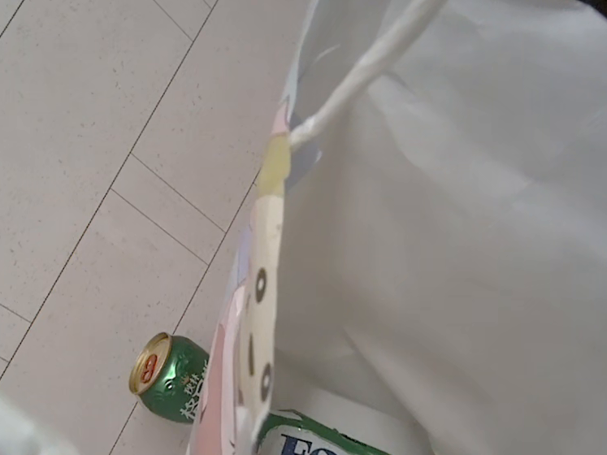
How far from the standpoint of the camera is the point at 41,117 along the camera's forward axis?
0.471 m

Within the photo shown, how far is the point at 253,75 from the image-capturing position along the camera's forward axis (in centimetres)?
60.2

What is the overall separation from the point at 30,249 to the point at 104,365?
118mm

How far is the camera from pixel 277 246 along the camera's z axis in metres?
0.100

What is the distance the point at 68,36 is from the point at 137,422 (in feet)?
1.086

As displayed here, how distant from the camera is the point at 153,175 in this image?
20.81 inches

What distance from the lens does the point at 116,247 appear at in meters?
0.501

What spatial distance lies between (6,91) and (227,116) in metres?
0.209

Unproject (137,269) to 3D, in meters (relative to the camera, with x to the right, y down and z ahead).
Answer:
(-0.162, 0.039, 0.511)

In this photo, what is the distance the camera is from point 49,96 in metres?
0.477

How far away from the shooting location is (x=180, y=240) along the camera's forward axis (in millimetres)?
540

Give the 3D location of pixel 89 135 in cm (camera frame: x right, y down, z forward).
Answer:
(-19.5, -7.4, 49.5)

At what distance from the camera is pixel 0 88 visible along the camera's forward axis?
1.490ft

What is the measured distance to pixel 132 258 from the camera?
50.9 centimetres

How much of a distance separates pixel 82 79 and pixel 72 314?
0.195 metres

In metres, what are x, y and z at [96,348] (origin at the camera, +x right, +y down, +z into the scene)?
(-0.196, 0.106, 0.481)
